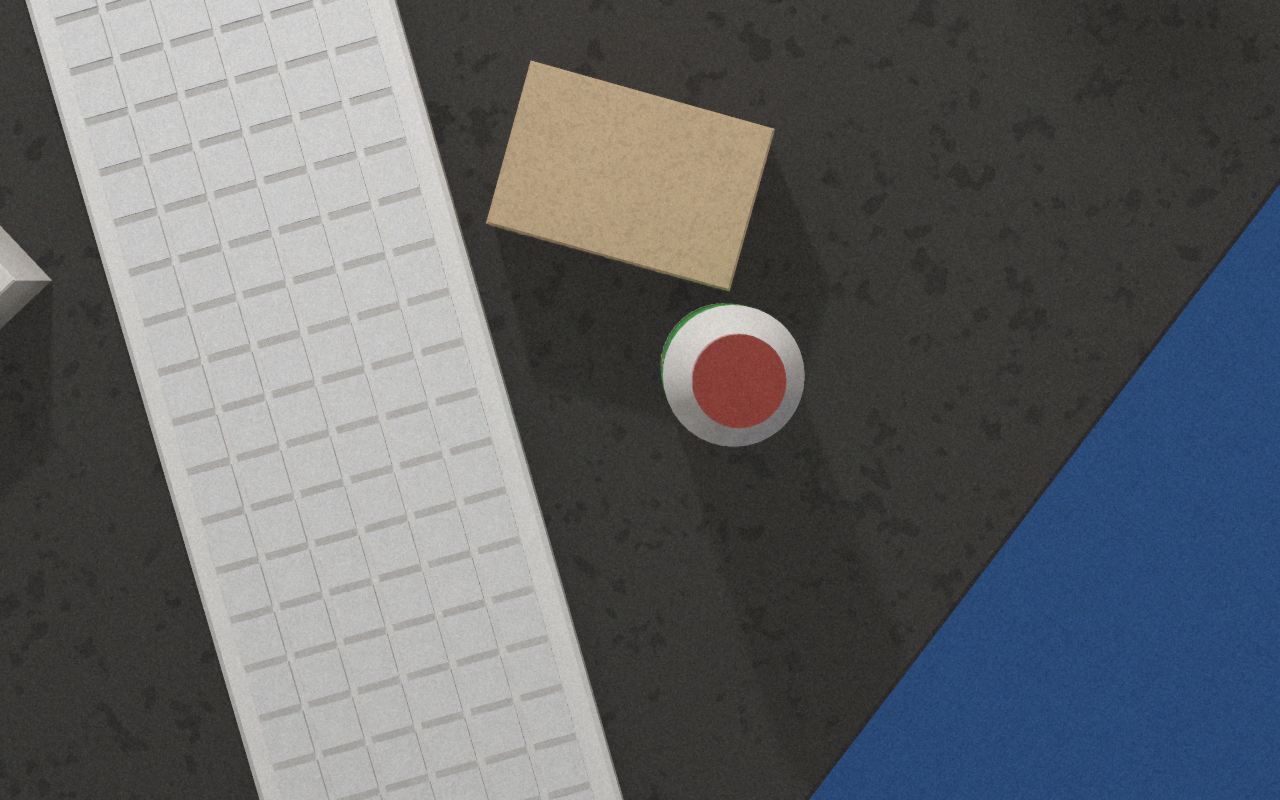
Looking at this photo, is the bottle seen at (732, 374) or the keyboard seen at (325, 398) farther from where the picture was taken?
Looks like the keyboard.
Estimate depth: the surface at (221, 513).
Its depth is about 84.9 cm.
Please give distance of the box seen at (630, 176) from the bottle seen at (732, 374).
Estimated: 11.0 cm.
